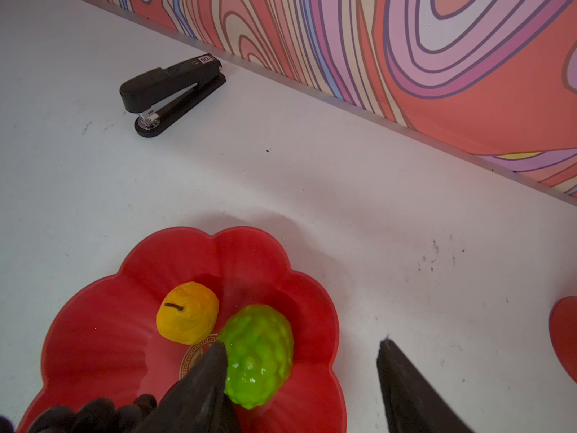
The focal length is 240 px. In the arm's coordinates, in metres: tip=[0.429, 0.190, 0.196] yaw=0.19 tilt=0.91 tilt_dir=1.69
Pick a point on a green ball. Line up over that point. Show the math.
Green ball: at (255, 334)
Where the gripper would land: (288, 346)
Offset right in the image ≈ -0.027 m
Offset up in the image ≈ 0.008 m
Image right, in the arm's axes = (cos(yaw), sin(yaw)) = (cos(0.19), sin(0.19)) = (0.982, 0.189)
Image up, in the arm's axes = (-sin(yaw), cos(yaw)) = (-0.189, 0.982)
Move = offset right × image right + offset up × image up = -0.027 × (0.982, 0.189) + 0.008 × (-0.189, 0.982) = (-0.028, 0.003) m
Goal = tip + move = (0.429, 0.190) + (-0.028, 0.003) = (0.401, 0.193) m
Length of the move = √((-0.028)² + 0.003²) = 0.028 m
Lined up before moving (within 0.02 m)? 0.028 ≥ 0.02, so no
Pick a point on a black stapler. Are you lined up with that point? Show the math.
Black stapler: at (195, 75)
Where the gripper would land: (288, 346)
Offset right in the image ≈ -0.139 m
Offset up in the image ≈ 0.326 m
Image right, in the arm's axes = (cos(yaw), sin(yaw)) = (cos(0.19), sin(0.19)) = (0.982, 0.189)
Image up, in the arm's axes = (-sin(yaw), cos(yaw)) = (-0.189, 0.982)
Move = offset right × image right + offset up × image up = -0.139 × (0.982, 0.189) + 0.326 × (-0.189, 0.982) = (-0.198, 0.294) m
Goal = tip + move = (0.429, 0.190) + (-0.198, 0.294) = (0.231, 0.484) m
Length of the move = √((-0.198)² + 0.294²) = 0.354 m
Lined up (within 0.02 m)? 0.354 ≥ 0.02, so no
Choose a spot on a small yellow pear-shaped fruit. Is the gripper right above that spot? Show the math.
Small yellow pear-shaped fruit: at (188, 311)
Where the gripper would land: (288, 346)
Offset right in the image ≈ -0.085 m
Offset up in the image ≈ 0.025 m
Image right, in the arm's axes = (cos(yaw), sin(yaw)) = (cos(0.19), sin(0.19)) = (0.982, 0.189)
Image up, in the arm's axes = (-sin(yaw), cos(yaw)) = (-0.189, 0.982)
Move = offset right × image right + offset up × image up = -0.085 × (0.982, 0.189) + 0.025 × (-0.189, 0.982) = (-0.088, 0.008) m
Goal = tip + move = (0.429, 0.190) + (-0.088, 0.008) = (0.341, 0.198) m
Length of the move = √((-0.088)² + 0.008²) = 0.088 m
Lined up (within 0.02 m)? 0.088 ≥ 0.02, so no
